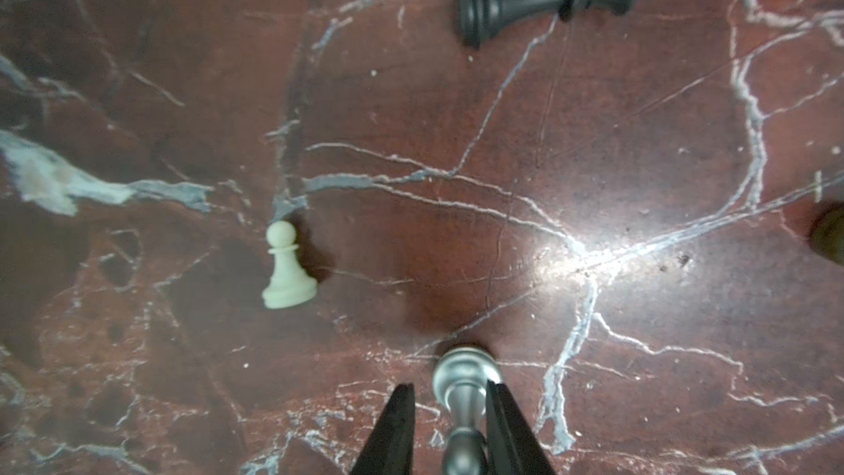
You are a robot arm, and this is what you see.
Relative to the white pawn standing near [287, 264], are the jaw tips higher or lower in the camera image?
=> Lower
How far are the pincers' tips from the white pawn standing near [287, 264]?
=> Around 63 millimetres
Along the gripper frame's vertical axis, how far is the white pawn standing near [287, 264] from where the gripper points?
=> 30 millimetres up
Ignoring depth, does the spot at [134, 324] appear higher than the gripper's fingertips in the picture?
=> Yes
